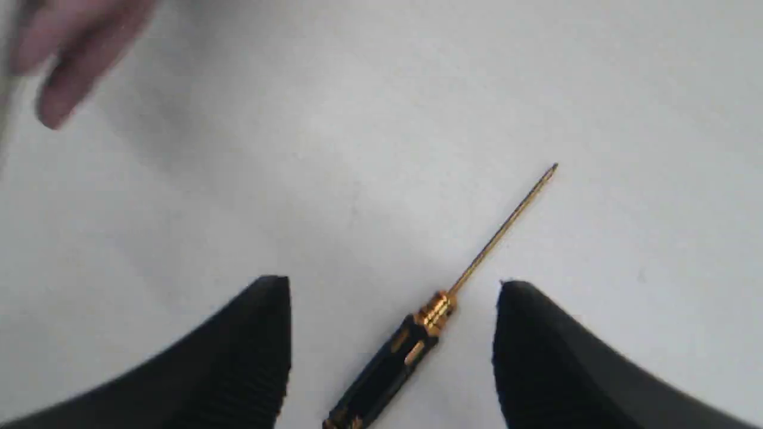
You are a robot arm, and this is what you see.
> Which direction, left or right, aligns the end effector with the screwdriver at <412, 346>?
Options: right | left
right
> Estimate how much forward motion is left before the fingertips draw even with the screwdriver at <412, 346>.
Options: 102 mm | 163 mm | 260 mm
102 mm
